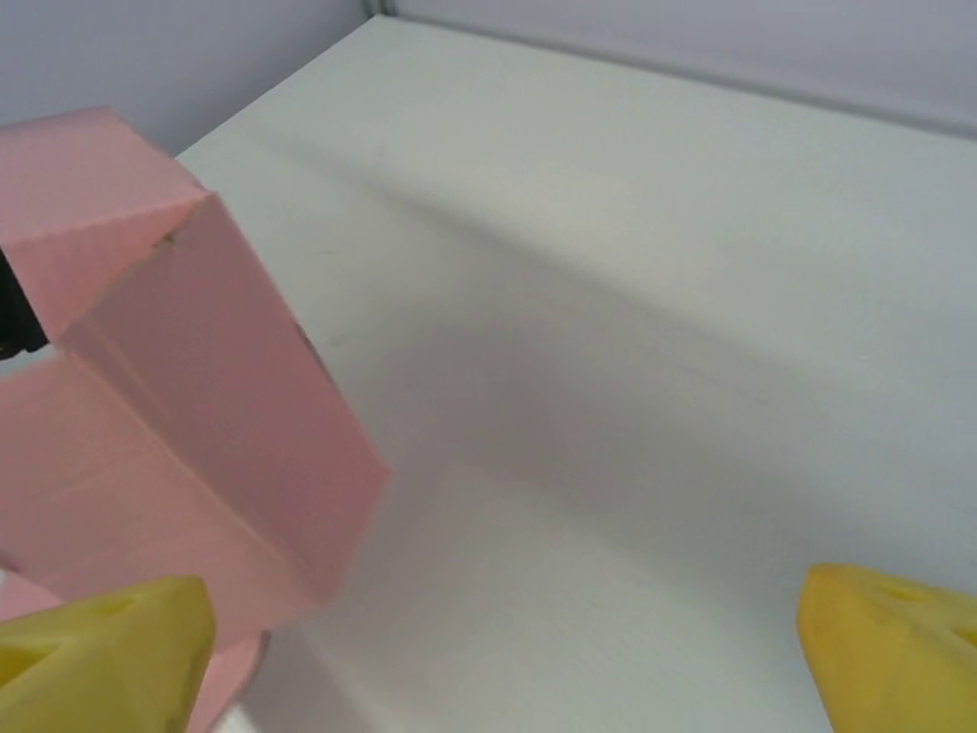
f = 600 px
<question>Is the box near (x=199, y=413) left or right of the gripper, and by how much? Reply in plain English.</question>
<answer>The arm's lateral step to align the jaws with the box near (x=199, y=413) is 7.0 cm to the left.</answer>
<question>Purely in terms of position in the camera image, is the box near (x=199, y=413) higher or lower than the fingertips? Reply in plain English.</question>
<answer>The box near (x=199, y=413) is higher in the camera image.</answer>
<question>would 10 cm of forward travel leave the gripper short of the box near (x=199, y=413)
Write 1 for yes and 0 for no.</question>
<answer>0</answer>
